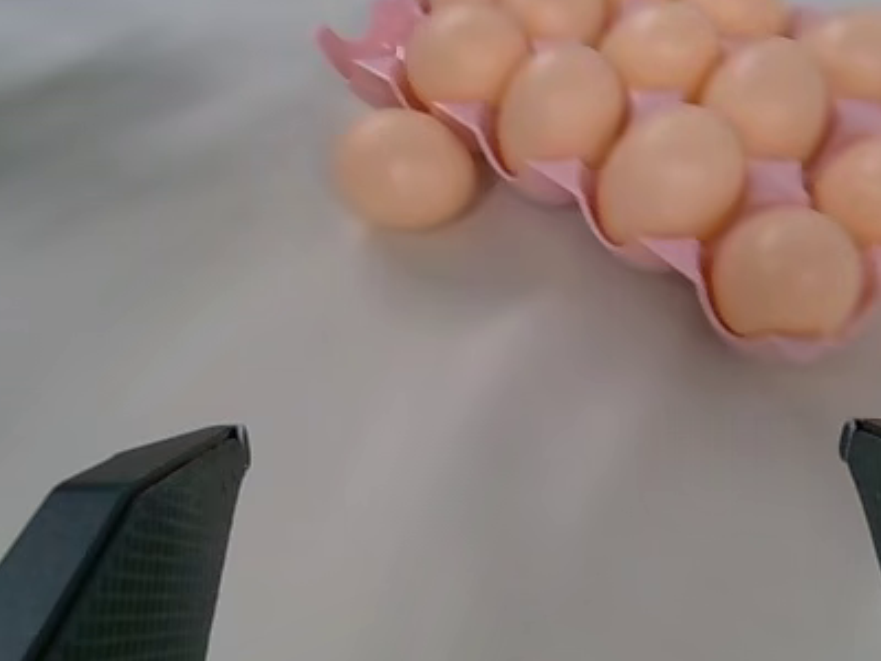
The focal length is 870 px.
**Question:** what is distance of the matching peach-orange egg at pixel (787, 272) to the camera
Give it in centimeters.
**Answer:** 21.8 centimeters.

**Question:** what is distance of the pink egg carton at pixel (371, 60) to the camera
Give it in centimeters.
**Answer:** 28.3 centimeters.

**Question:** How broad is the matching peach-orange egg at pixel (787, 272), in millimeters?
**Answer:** 40 millimeters.

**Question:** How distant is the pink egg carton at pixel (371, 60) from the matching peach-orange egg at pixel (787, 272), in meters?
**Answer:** 0.153 meters.

